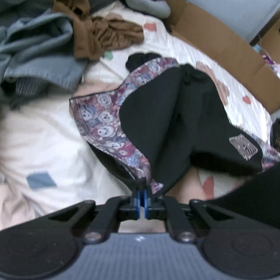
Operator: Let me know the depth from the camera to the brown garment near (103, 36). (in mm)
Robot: ~438 millimeters
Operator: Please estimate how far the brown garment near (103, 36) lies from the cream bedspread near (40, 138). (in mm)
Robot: ~378 millimeters
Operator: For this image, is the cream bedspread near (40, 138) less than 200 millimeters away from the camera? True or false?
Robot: false
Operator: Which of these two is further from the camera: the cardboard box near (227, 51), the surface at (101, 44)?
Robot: the cardboard box near (227, 51)
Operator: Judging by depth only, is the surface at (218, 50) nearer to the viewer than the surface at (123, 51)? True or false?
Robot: false
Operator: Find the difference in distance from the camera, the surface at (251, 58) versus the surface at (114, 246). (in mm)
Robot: ~538 millimeters
